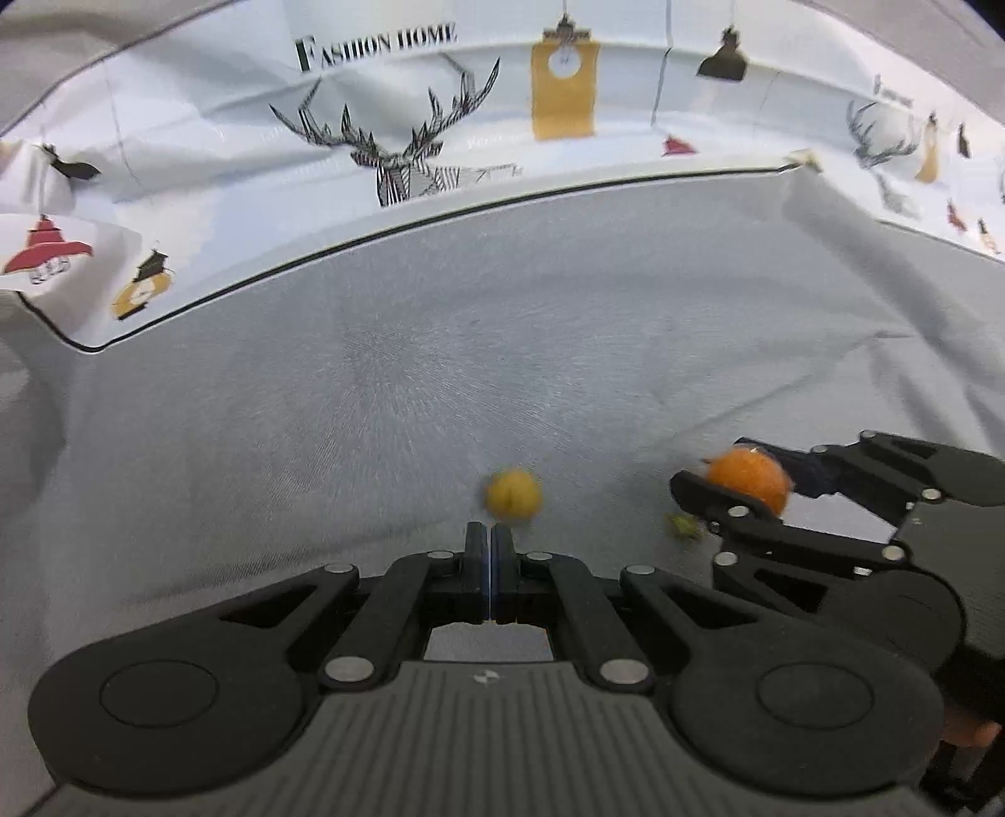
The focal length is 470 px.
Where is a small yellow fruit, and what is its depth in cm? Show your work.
Location: (514, 495)
Edge pixels: (483, 496), (542, 496)
Size in pixels = 542 - 483 = 59 px
Real size ≈ 2.9 cm
Depth = focal length · real size / size in pixels = 470 · 2.9 / 59 = 23.1 cm
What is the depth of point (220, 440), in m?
0.236
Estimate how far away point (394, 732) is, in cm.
4.7
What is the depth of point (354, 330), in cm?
26.9
